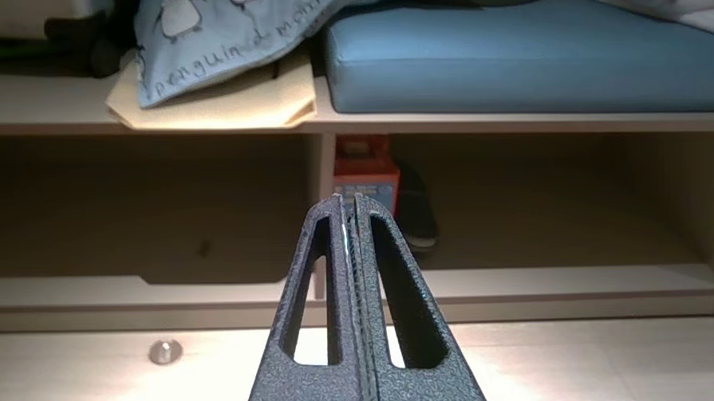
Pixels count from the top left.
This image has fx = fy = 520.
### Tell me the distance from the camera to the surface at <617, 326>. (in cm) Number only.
105.1

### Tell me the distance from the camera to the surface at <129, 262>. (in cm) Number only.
96.4

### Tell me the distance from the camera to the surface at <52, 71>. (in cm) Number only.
81.4

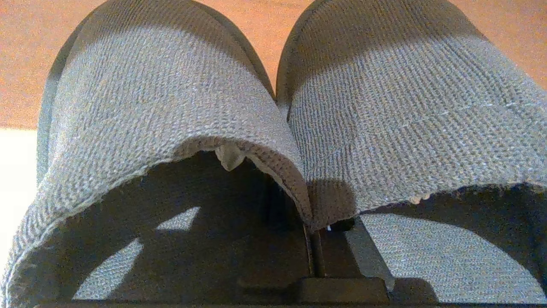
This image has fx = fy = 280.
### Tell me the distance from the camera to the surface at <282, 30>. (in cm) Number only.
27.1

